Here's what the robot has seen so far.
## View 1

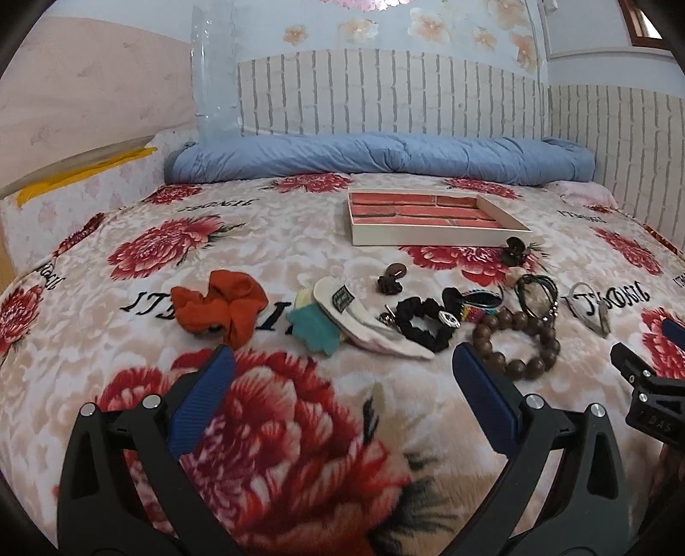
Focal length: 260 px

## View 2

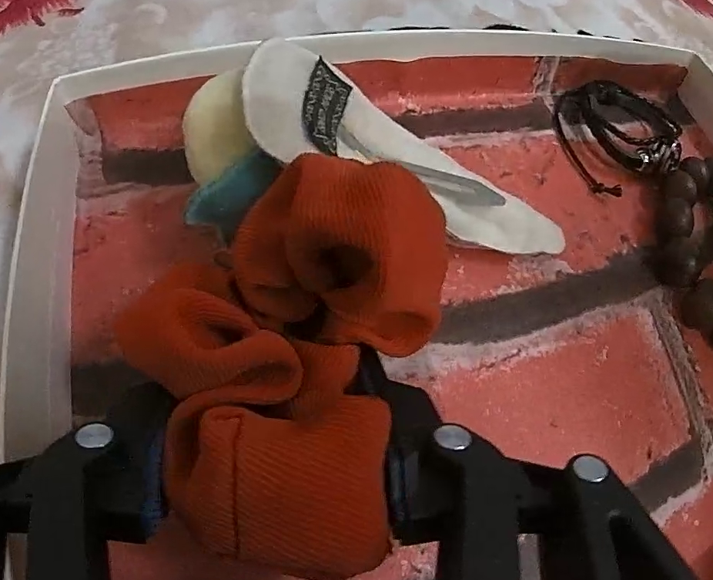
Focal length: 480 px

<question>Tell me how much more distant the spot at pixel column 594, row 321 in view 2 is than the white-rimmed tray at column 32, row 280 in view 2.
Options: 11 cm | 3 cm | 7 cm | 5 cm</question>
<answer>5 cm</answer>
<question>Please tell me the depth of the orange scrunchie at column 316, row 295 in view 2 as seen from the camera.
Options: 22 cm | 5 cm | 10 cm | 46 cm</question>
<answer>10 cm</answer>
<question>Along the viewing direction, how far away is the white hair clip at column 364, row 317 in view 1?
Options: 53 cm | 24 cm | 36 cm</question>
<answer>24 cm</answer>
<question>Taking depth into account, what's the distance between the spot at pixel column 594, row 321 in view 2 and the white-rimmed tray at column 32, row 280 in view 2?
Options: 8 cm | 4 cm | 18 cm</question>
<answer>18 cm</answer>
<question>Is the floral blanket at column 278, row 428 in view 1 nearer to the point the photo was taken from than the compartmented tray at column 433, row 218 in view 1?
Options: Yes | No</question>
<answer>Yes</answer>
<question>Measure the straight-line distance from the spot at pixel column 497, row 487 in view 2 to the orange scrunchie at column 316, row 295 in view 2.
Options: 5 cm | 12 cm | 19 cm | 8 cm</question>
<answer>5 cm</answer>
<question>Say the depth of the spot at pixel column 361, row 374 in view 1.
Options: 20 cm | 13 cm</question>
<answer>20 cm</answer>
